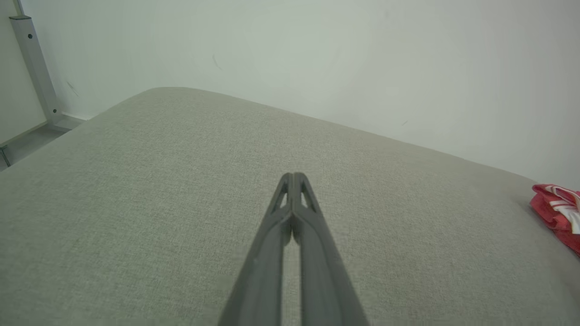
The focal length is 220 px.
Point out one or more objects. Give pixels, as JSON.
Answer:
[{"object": "metal frame leg", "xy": [33, 68]}]

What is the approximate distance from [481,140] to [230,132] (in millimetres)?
773

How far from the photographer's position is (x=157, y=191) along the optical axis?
225mm

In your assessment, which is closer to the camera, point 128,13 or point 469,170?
point 469,170

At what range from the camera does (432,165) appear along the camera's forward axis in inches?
16.29

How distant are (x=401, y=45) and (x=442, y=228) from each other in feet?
1.545

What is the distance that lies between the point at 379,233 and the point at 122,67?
30.12 inches

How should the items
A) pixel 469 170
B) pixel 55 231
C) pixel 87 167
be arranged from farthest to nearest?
1. pixel 469 170
2. pixel 87 167
3. pixel 55 231

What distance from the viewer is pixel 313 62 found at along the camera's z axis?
1.899 feet

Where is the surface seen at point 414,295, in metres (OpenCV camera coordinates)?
(0.118, 0.129, 0.199)

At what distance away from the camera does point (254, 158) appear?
29.4 centimetres

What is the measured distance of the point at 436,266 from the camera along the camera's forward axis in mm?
226

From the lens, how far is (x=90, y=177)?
0.225m

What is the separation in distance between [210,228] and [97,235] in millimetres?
92

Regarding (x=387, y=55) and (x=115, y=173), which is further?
(x=387, y=55)

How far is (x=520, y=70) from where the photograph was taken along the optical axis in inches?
21.78

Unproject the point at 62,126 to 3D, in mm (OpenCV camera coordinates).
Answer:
(-700, -96, 660)

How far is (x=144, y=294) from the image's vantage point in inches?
6.29
